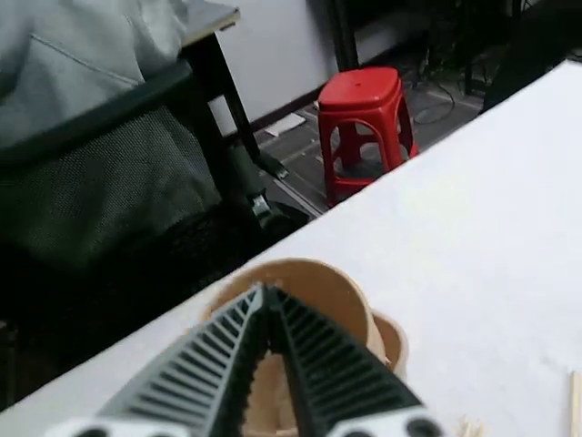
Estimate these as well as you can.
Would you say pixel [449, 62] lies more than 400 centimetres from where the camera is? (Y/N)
N
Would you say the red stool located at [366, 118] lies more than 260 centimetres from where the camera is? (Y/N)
N
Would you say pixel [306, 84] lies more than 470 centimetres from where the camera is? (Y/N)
N
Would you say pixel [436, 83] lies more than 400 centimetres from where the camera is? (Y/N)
N
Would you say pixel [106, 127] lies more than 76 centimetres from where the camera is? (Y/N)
N
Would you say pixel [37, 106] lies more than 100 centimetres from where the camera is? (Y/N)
N
